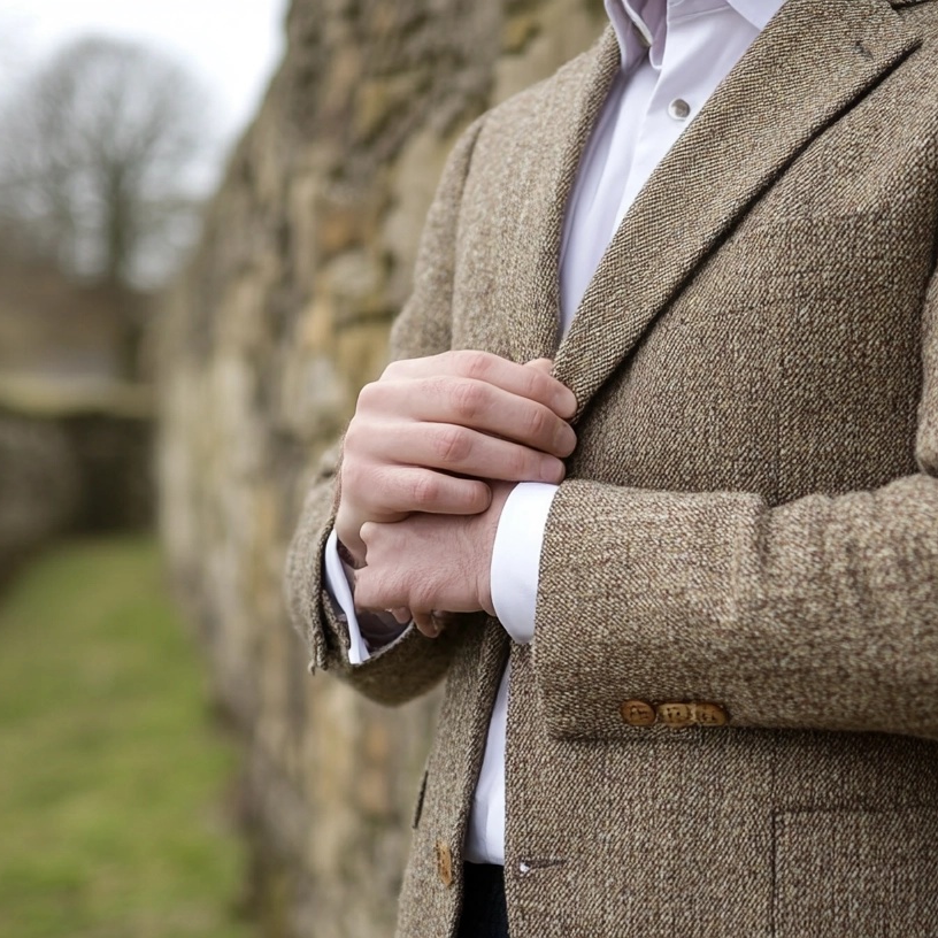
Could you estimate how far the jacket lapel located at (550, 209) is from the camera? About 84.5 cm
